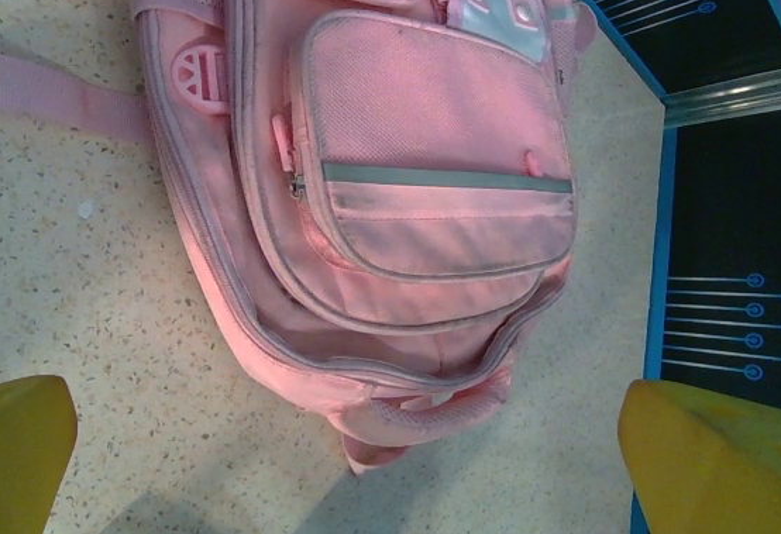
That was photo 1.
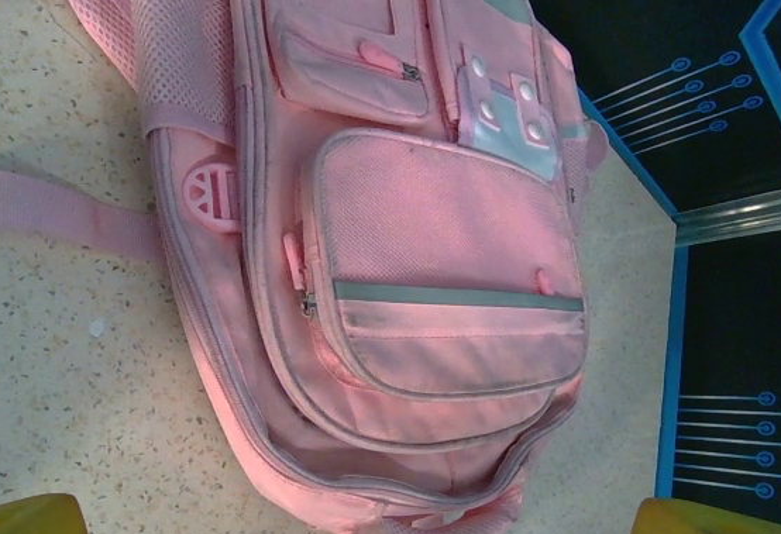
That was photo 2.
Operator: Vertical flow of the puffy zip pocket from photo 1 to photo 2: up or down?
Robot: down
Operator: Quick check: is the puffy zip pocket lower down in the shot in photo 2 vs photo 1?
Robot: yes
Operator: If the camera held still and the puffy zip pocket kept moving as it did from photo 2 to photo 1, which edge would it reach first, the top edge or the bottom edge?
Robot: the top edge
